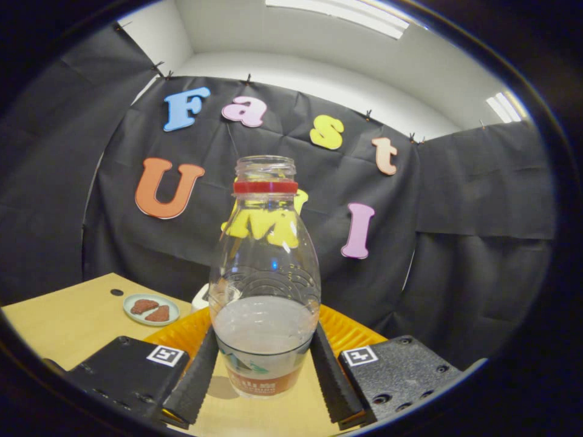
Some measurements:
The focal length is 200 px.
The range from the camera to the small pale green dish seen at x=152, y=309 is 47.7 cm.
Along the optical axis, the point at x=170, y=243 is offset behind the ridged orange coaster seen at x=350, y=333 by 65.0 cm.
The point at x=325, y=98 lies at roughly 111.0 cm from the camera.
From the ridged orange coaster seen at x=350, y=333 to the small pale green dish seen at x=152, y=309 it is 68.5 cm.
